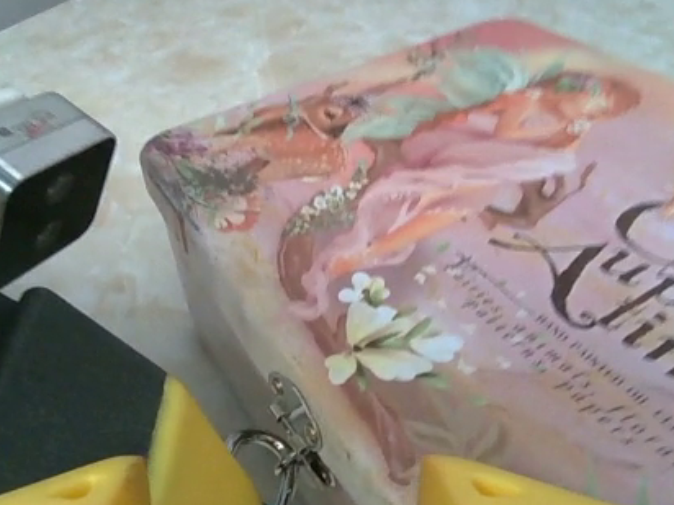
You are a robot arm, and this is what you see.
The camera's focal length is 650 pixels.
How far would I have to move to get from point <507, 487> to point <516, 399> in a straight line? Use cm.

Looks like 7.1cm.

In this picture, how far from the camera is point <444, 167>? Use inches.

That's 8.4in.

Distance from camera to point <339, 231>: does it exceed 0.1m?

yes

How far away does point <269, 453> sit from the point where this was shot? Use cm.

Looks like 23.5cm.

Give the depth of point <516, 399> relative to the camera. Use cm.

The camera is 15.0cm from point <516, 399>.

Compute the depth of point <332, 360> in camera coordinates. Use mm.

About 161mm.

